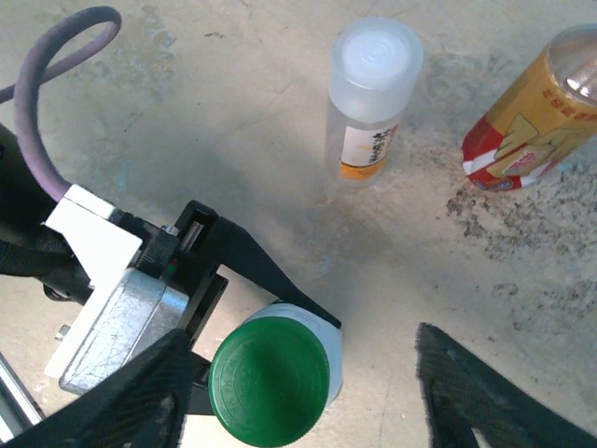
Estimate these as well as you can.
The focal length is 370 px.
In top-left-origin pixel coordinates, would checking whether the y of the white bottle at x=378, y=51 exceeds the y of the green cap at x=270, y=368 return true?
No.
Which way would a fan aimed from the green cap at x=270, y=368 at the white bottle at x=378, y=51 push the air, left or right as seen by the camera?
Right.
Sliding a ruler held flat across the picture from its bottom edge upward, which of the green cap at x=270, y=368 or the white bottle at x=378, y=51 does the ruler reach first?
The green cap.
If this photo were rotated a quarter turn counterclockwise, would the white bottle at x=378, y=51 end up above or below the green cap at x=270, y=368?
Above.
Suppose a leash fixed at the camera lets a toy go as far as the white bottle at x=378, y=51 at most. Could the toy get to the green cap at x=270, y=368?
Yes.
